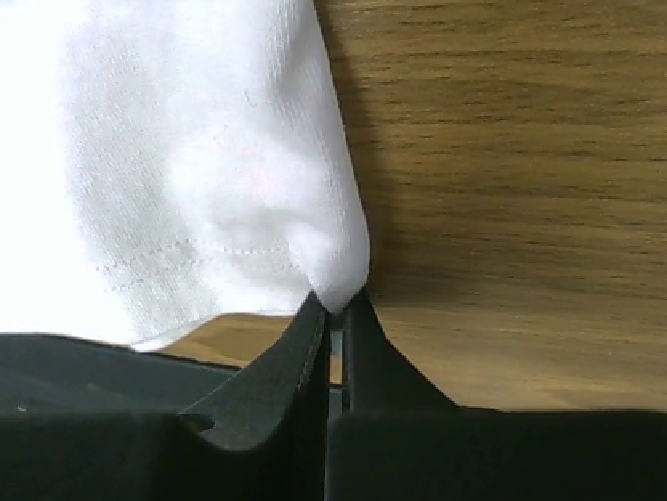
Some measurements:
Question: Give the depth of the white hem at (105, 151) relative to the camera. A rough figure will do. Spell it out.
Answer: twelve centimetres

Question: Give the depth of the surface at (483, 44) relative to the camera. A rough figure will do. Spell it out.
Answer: nine centimetres

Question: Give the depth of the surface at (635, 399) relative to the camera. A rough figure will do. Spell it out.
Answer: fifteen centimetres

